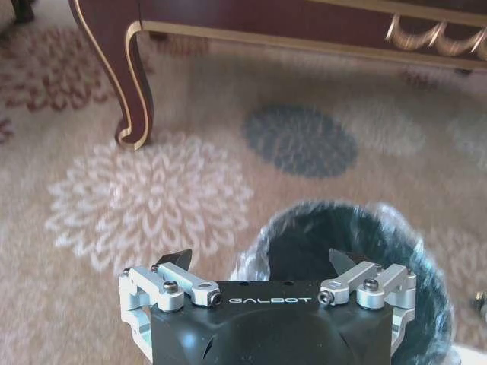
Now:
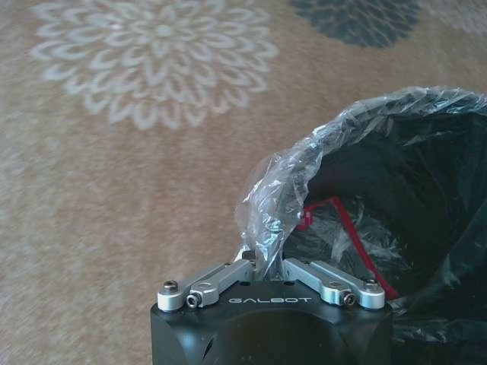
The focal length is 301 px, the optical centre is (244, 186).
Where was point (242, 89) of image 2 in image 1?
[227, 229]
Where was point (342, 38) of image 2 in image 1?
[304, 174]
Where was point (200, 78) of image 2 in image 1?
[191, 225]
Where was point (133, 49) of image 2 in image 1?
[132, 209]
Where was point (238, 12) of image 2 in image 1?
[216, 166]
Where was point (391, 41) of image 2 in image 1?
[342, 171]
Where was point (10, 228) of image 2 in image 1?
out of view
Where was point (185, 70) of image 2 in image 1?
[177, 220]
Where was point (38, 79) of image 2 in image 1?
[49, 247]
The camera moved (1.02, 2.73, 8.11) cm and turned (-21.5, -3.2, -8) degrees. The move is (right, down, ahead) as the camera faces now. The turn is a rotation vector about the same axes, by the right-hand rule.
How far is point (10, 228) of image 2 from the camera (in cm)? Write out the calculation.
In image 1: out of view, so can't triangulate
Depth by eye ≈ 41.2 cm
